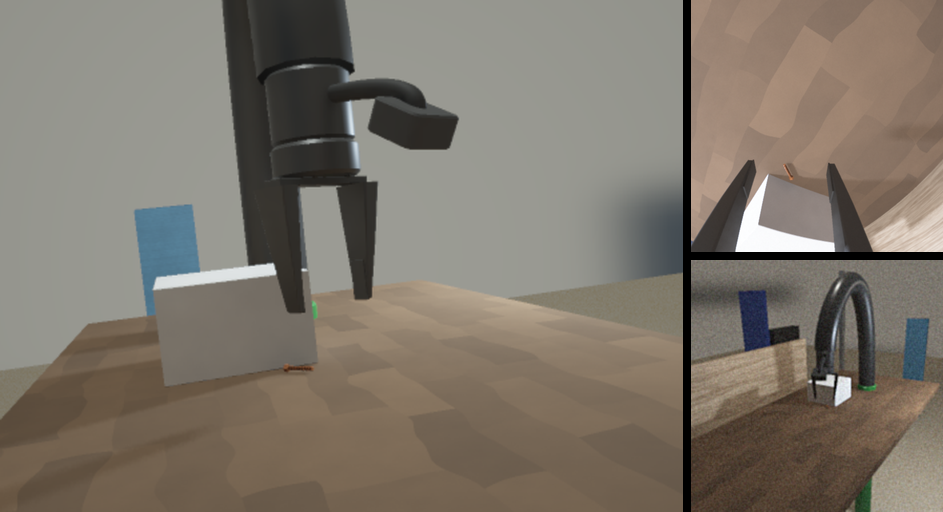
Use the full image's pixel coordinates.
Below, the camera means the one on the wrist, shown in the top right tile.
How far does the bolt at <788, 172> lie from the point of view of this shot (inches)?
8.9 in
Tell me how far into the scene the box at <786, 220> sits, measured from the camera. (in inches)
7.2 in
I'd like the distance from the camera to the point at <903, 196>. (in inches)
11.4 in
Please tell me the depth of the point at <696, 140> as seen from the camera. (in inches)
7.7 in
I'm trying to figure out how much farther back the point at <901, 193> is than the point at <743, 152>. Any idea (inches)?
2.9 in
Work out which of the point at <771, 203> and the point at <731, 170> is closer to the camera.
the point at <771, 203>
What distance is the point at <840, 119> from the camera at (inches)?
7.8 in
